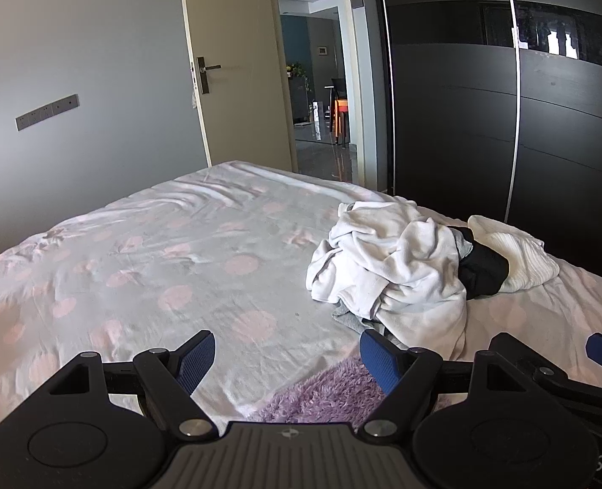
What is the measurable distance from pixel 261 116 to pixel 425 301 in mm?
2098

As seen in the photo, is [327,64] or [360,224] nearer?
[360,224]

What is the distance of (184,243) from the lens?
74.3 cm

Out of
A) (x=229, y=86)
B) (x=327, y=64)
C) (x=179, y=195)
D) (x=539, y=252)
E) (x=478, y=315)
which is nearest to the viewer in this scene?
(x=478, y=315)

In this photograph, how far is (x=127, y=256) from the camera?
2.349ft

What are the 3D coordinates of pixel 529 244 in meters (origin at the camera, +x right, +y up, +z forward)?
(0.471, 0.006, 0.524)

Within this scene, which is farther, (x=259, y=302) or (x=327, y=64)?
(x=327, y=64)

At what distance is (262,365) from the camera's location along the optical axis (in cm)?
41.2

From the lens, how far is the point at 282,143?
7.997 ft

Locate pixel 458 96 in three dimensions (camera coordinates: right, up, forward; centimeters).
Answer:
(82.2, 78.0, 136.7)

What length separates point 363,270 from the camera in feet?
1.49

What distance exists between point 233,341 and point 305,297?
0.484 feet

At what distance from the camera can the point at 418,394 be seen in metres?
0.07

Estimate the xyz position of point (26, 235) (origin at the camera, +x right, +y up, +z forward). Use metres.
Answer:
(-1.734, 0.086, 1.432)

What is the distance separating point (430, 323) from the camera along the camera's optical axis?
1.365 ft

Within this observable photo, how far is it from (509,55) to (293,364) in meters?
1.58

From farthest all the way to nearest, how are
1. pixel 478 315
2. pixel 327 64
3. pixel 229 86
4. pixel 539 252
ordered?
pixel 327 64, pixel 229 86, pixel 539 252, pixel 478 315

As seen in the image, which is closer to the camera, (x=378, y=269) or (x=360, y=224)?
(x=378, y=269)

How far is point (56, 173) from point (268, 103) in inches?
62.06

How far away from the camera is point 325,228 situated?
74.9 centimetres

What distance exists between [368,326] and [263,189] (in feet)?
2.33

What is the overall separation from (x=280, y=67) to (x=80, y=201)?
175.4 centimetres

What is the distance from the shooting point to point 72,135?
4.896 feet
